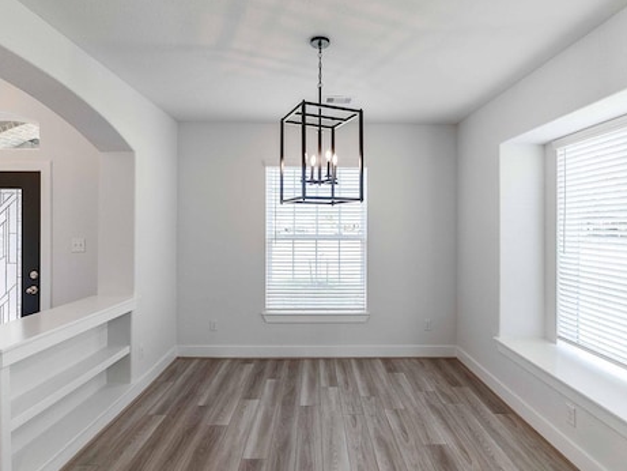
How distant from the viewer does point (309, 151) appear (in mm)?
4900

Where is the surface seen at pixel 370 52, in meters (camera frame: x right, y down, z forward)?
(0.38, -1.22, 2.89)

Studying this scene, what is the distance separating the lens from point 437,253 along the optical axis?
5043 mm

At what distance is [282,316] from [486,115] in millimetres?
3007

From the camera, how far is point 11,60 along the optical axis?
7.53 ft

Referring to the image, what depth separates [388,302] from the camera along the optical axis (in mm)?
5042

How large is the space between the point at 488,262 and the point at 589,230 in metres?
1.01

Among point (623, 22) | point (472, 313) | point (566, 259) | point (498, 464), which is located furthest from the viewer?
point (472, 313)

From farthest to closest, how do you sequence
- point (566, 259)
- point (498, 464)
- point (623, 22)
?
point (566, 259) → point (498, 464) → point (623, 22)

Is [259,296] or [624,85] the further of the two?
[259,296]

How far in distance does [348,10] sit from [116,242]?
273 centimetres

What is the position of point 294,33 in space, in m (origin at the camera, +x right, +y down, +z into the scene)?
(-0.12, -1.22, 2.60)

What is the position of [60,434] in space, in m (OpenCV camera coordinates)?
(-1.65, 1.30, 2.91)

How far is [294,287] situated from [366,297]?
833 millimetres

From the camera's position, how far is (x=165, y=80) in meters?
3.52

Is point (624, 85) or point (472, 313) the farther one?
point (472, 313)

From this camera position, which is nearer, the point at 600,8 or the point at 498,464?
the point at 600,8

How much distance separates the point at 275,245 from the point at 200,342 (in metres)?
1.38

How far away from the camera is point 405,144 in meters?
5.00

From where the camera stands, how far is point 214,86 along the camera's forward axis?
3626mm

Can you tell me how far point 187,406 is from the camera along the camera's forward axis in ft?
12.1

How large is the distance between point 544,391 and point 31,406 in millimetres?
3345

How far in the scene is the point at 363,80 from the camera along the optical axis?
11.4ft
